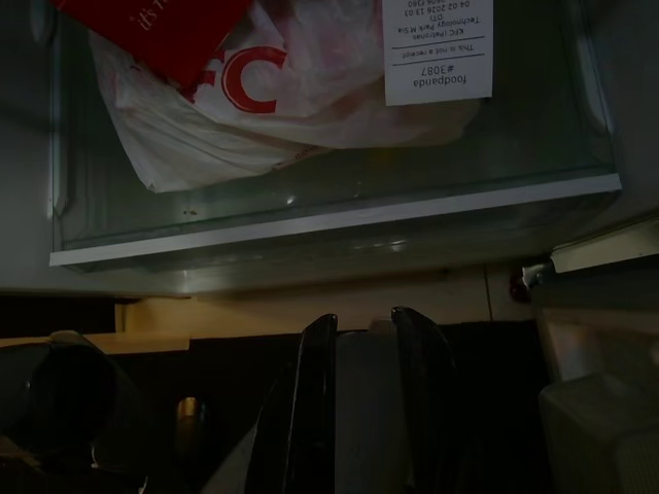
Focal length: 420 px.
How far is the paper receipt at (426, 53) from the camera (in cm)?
14.8
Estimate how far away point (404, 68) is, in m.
0.155
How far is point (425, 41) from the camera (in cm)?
15.3
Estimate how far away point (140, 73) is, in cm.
17.6
